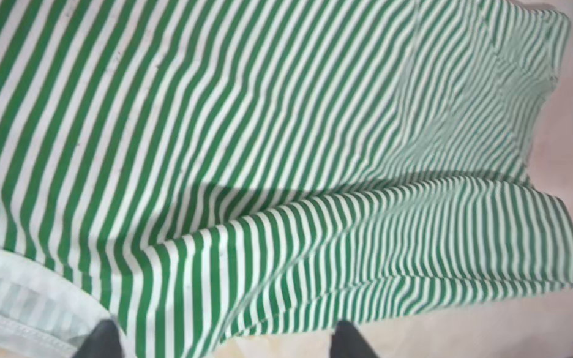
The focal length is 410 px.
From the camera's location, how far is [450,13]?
323mm

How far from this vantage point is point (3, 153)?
0.542 ft

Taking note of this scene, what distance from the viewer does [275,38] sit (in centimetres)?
23.4

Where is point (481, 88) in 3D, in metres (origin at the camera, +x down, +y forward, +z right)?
(-0.076, 0.372, 0.162)

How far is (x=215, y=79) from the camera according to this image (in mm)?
217

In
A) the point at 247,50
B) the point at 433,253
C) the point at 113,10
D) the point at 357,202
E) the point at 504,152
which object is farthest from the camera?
the point at 504,152

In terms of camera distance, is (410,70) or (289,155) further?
(410,70)

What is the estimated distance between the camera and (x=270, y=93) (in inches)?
9.53

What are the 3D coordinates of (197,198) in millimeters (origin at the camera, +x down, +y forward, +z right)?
(9, 231, -52)

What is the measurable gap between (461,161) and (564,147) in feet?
0.611

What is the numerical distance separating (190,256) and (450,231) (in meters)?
0.255

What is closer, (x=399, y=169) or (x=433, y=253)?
(x=399, y=169)

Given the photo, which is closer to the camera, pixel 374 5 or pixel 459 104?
pixel 374 5

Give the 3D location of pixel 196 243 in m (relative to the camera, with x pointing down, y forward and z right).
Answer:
(0.030, 0.218, -0.049)

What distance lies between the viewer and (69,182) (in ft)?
0.611

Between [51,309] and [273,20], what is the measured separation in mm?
184

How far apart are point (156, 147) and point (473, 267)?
12.26 inches

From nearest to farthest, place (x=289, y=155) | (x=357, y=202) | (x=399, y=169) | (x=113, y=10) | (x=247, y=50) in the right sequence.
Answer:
(x=113, y=10)
(x=247, y=50)
(x=289, y=155)
(x=357, y=202)
(x=399, y=169)

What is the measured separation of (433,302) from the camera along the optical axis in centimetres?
38.6

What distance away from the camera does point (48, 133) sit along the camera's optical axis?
0.174m

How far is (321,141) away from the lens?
0.277m

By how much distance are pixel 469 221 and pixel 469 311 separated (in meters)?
0.102

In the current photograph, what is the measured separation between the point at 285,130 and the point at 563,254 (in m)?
0.292
